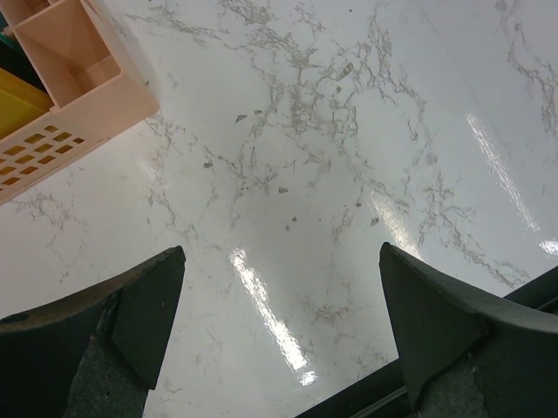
Depth estimate for the point at (510, 25), please.
approx. 0.380m
Now find how far the point at (377, 118) is from the point at (510, 25).
approx. 0.186m
Give the depth of the point at (149, 144) relative to the camera.
approx. 0.371m
Camera distance of the point at (122, 261)?
approx. 0.364m
Let me know the depth of the point at (273, 160).
approx. 0.371m
The point at (330, 222) is how far from the camera?
approx. 0.368m
Please estimate how far the point at (273, 160) lies from the point at (330, 222).
approx. 0.091m
